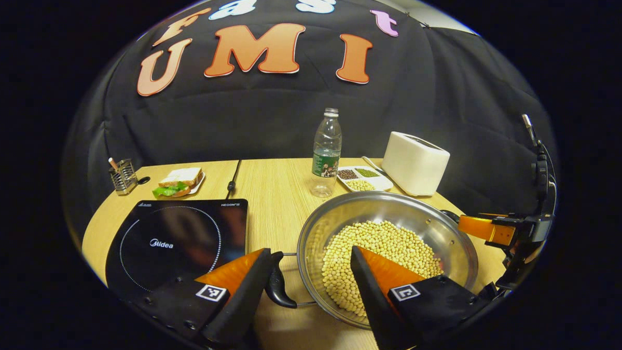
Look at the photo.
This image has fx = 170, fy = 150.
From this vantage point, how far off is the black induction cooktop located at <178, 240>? 17.5 centimeters
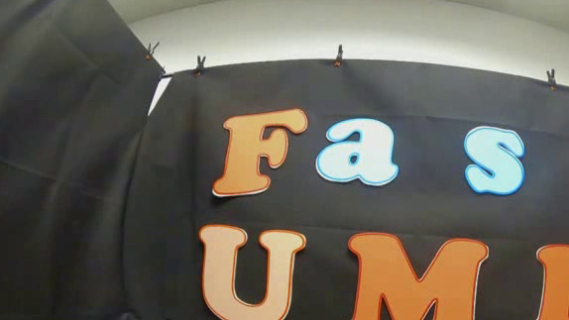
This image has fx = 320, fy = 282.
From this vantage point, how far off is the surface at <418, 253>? 69.8 centimeters
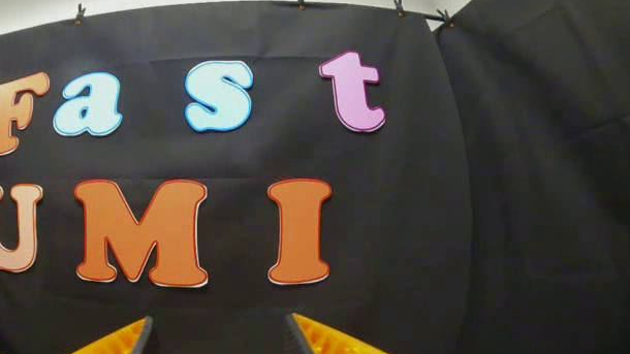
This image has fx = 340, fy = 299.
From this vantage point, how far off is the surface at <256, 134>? 84.6 centimeters
